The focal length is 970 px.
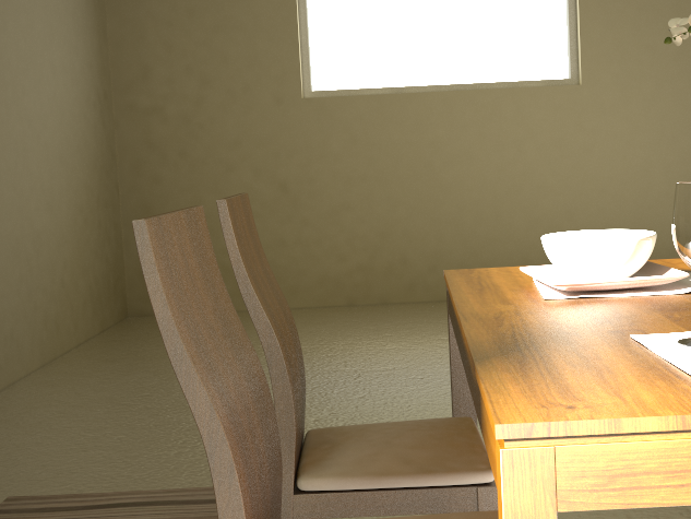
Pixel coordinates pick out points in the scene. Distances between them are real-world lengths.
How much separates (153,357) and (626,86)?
12.5 ft

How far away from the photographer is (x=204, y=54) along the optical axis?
7021 mm

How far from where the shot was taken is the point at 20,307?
209 inches

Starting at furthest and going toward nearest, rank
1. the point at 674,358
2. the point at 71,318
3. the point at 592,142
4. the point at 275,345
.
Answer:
the point at 592,142 → the point at 71,318 → the point at 275,345 → the point at 674,358

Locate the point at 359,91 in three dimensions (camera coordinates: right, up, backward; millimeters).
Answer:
(105, 1232, -7073)

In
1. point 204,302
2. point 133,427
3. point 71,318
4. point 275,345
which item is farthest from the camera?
point 71,318

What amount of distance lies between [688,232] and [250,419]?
0.69 metres

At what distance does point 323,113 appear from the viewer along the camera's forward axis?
702 cm

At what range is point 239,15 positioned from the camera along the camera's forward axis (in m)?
6.98

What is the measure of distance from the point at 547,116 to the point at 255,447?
5.85 meters

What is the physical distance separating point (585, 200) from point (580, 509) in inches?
242

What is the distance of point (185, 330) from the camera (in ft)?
4.29

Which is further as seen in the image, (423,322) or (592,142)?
(592,142)

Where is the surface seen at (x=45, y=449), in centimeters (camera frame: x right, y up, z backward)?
(-118, -75, -393)

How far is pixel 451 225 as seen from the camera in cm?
704

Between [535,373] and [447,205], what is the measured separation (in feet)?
19.1

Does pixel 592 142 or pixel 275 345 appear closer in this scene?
pixel 275 345

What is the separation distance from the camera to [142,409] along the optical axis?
4.48 meters

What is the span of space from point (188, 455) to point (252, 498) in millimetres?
2439

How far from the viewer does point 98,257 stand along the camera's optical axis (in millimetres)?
6650

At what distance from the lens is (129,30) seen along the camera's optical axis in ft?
23.1

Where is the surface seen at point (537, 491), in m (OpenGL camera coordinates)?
(0.21, -0.25, -1.05)

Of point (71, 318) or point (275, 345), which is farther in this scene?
point (71, 318)
